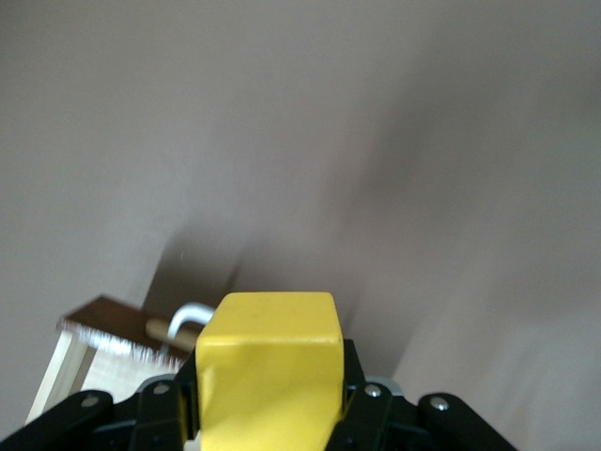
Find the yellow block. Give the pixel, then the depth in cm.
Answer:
(268,362), 11.7 cm

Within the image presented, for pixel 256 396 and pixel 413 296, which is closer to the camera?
pixel 256 396

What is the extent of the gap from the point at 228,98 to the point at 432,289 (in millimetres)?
371

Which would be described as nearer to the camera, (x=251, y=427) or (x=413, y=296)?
(x=251, y=427)

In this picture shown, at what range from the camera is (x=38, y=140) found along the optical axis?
440 millimetres

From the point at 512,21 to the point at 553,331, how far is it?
0.432 metres

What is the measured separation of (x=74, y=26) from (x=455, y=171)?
505mm

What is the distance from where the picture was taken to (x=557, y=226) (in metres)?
0.504

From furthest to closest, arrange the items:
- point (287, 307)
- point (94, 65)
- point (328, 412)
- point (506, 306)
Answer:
point (506, 306) → point (94, 65) → point (287, 307) → point (328, 412)

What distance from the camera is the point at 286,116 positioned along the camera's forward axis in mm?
458

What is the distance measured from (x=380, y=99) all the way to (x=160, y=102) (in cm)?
27.6

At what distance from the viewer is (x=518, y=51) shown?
467 mm

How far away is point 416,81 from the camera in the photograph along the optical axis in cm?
46.3

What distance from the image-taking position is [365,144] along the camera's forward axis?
469 mm

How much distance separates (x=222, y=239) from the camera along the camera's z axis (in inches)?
18.60

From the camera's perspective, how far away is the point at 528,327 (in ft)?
1.711

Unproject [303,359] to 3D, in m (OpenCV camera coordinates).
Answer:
(0.000, 0.042, 0.116)

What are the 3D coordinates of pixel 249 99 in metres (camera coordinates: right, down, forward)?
(-0.067, -0.159, 0.451)
